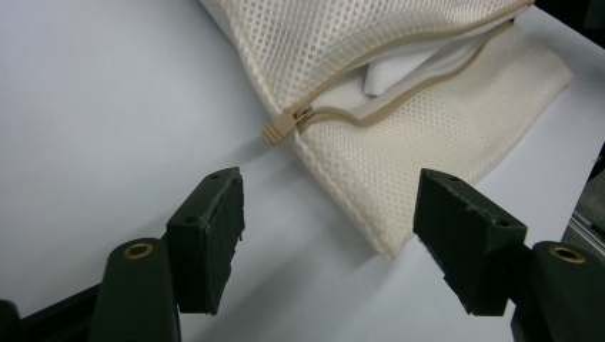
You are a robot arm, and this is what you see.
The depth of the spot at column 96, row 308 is 5 cm.
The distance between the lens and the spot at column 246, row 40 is 16 cm.
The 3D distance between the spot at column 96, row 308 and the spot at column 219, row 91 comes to 15 cm.
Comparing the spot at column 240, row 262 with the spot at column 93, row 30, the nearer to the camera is the spot at column 240, row 262.
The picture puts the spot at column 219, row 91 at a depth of 19 cm.
